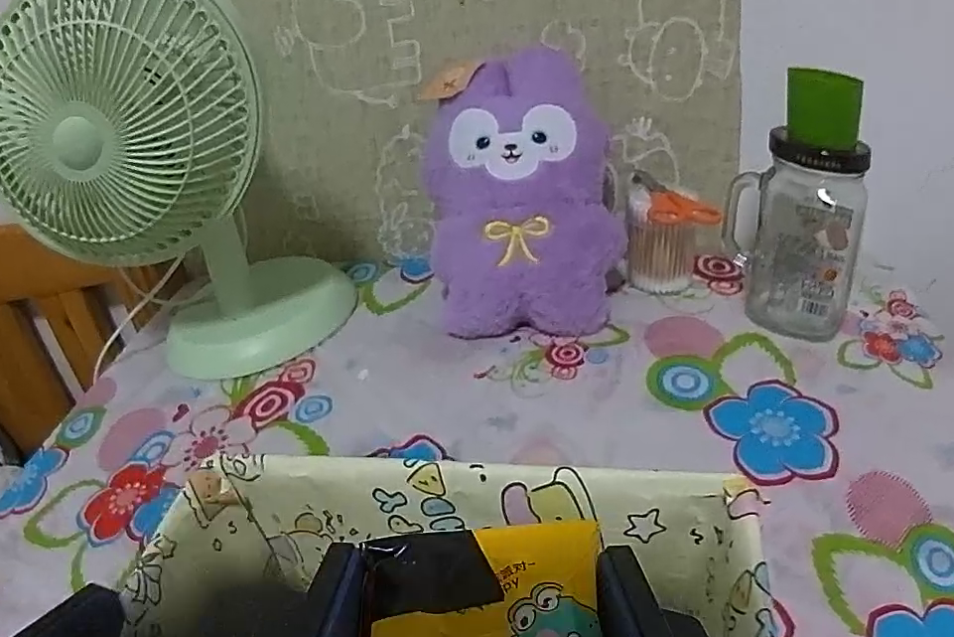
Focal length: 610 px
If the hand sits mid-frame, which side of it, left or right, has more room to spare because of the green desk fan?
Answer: Right.
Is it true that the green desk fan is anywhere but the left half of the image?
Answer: No.
